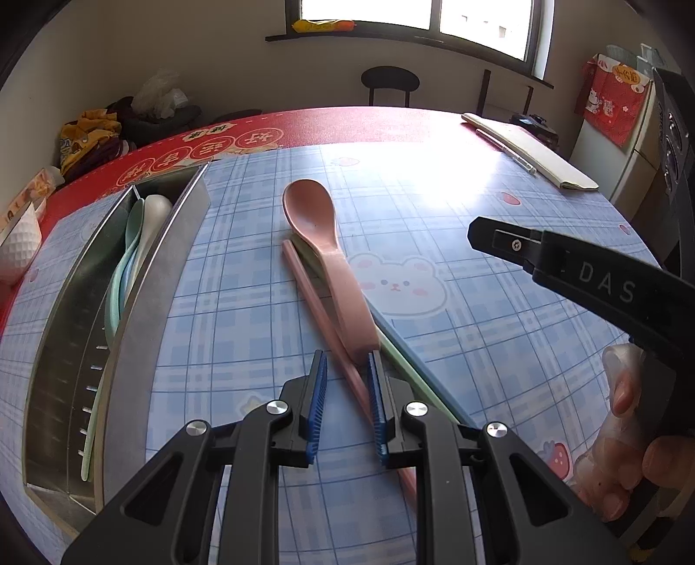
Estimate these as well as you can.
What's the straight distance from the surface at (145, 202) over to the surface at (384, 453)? 24.1 cm.
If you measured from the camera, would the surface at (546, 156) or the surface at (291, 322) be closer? The surface at (291, 322).
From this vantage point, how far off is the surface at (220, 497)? 8.8 cm.
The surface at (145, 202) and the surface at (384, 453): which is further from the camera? The surface at (145, 202).
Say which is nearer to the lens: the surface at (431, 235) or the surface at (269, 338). The surface at (269, 338).
